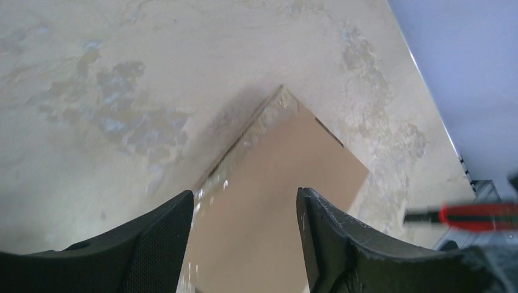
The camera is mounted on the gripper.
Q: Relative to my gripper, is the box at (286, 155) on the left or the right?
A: Right
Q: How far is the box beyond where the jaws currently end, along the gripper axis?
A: 5.3 inches
